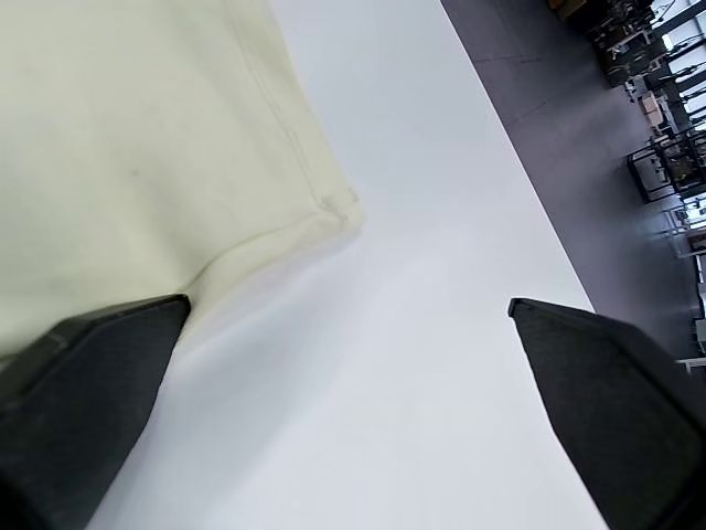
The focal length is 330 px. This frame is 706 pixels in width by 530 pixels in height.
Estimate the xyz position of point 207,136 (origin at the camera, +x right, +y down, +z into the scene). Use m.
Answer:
(-0.046, -0.047, 0.108)

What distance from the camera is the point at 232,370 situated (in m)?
0.096

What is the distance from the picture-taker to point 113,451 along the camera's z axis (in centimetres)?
6.6

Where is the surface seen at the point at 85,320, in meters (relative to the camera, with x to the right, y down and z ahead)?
(-0.050, 0.007, 0.062)

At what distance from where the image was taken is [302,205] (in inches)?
4.99

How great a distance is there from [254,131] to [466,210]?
13.9 centimetres

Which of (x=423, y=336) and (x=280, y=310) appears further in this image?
(x=423, y=336)

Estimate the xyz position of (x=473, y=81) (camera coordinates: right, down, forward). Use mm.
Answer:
(96, -159, 264)

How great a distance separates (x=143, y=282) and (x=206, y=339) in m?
0.022

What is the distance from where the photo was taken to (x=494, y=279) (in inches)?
8.27

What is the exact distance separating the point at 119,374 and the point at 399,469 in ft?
0.331

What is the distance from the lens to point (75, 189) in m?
0.082

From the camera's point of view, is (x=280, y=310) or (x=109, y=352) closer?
(x=109, y=352)

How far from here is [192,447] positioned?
0.278ft

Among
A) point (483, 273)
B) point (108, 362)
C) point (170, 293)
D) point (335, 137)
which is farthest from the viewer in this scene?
point (483, 273)

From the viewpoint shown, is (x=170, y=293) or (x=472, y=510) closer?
(x=170, y=293)

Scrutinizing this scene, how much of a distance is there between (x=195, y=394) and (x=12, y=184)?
6.4 centimetres

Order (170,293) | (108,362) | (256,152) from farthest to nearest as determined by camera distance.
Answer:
(256,152)
(170,293)
(108,362)

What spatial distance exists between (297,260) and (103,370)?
0.221 ft

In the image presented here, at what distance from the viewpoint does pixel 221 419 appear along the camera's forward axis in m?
0.091

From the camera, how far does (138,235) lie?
0.293 ft

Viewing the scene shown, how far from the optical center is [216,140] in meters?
0.110

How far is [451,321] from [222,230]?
4.66 inches
